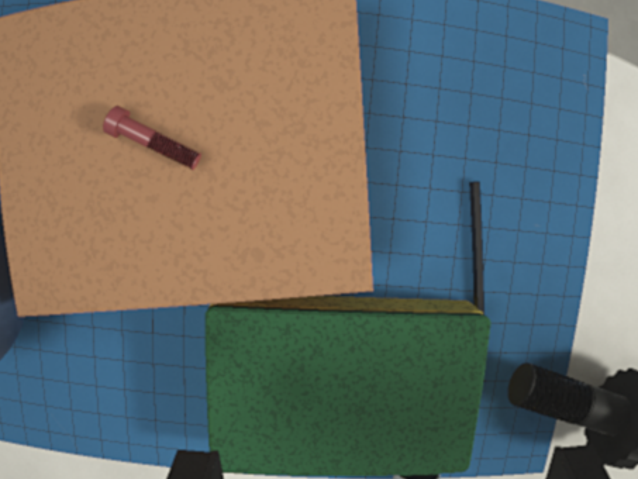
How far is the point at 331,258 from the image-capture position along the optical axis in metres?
0.16

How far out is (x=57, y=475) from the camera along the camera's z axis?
0.23 metres

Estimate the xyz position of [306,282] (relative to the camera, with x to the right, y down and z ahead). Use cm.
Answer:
(-0.4, 1.3, 16.5)

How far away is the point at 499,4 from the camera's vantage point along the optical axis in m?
0.21

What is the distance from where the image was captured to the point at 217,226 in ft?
0.53

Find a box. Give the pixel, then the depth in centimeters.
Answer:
(209, 93), 15.6 centimeters

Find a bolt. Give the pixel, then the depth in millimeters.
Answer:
(148, 137), 149 millimeters

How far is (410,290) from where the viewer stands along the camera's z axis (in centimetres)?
22.2

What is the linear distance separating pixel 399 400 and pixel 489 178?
10.0cm

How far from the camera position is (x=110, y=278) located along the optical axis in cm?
16.2

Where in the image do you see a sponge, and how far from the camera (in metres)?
[344, 385], 0.197 metres

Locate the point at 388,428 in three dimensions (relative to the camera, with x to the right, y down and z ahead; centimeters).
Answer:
(2.7, 7.5, 20.0)

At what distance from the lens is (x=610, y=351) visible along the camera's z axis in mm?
232

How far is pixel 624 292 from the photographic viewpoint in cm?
22.8
